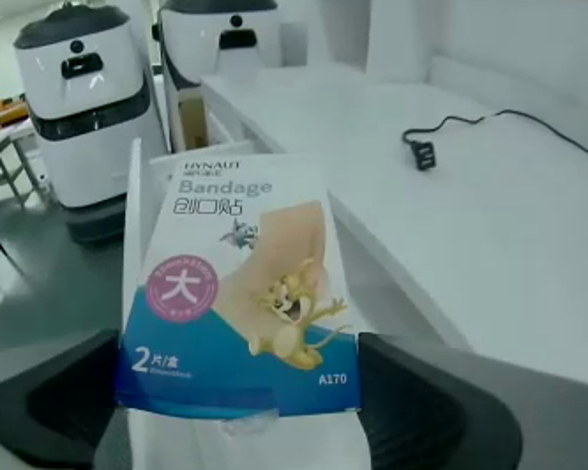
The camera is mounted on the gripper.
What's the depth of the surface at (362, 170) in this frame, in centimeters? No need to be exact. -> Estimated at 26 cm.
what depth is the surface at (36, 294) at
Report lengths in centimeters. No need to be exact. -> The camera is 88 cm from the surface at (36, 294).
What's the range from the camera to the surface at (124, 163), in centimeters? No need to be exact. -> That's 99 cm.
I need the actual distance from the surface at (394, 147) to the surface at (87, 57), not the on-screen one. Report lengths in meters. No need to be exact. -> About 1.08 m, straight-line.
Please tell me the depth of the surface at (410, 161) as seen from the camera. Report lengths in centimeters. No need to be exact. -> 28 cm from the camera.
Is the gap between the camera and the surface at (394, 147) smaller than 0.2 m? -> No.
